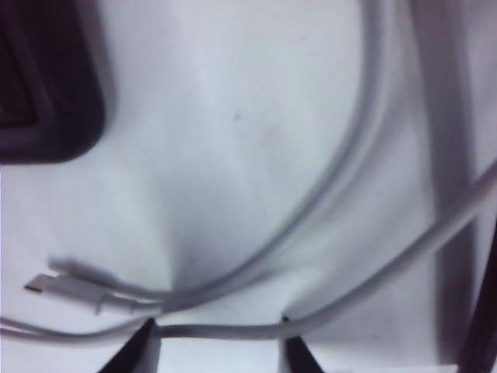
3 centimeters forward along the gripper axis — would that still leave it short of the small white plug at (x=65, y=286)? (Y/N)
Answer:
N.
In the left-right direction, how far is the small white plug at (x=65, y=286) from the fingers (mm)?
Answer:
left 50
